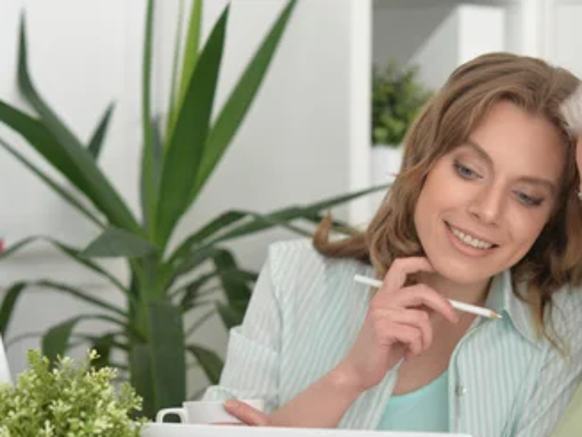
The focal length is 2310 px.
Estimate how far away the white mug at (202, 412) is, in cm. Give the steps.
Endpoints: (156, 413), (261, 412)
Real size ≈ 9.7 cm
Size in the image = √((261 − 156)² + (413 − 412)²) = 105 px
Depth = focal length × real size / size in the image = 2310 × 9.7 / 105 = 213.4 cm
